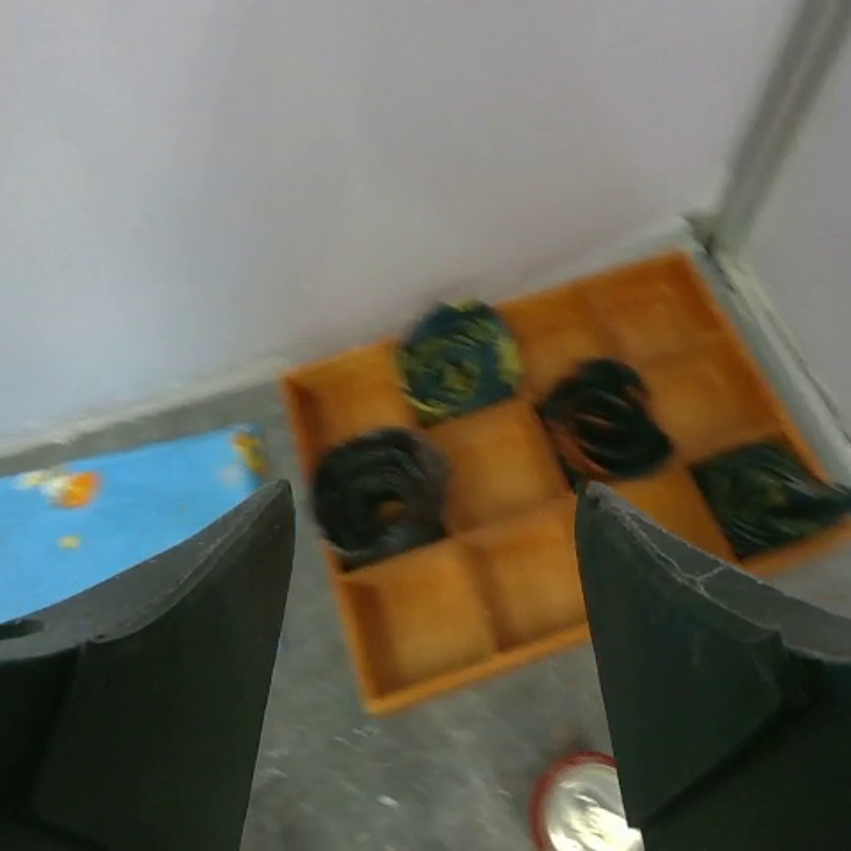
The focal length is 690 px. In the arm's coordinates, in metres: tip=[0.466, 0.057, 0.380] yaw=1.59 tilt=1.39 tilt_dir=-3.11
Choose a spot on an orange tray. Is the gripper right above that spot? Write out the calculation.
Orange tray: pixel (477, 594)
Going straight down, the gripper lands at: (477, 708)
Offset right in the picture: about 0.002 m
Offset up in the picture: about 0.075 m
Picture right, in the arm's axes = (cos(yaw), sin(yaw)) = (cos(1.59), sin(1.59)) = (-0.019, 1.000)
Picture up, in the arm's axes = (-sin(yaw), cos(yaw)) = (-1.000, -0.019)
Move = offset right * picture right + offset up * picture up = 0.002 * (-0.019, 1.000) + 0.075 * (-1.000, -0.019) = (-0.075, 0.001) m
New position = tip + move = (0.466, 0.057) + (-0.075, 0.001) = (0.391, 0.058) m
Length of the move = sqrt((-0.075)^2 + 0.001^2) = 0.075 m
Lined up (within 0.02 m)? 0.075 >= 0.02, so no
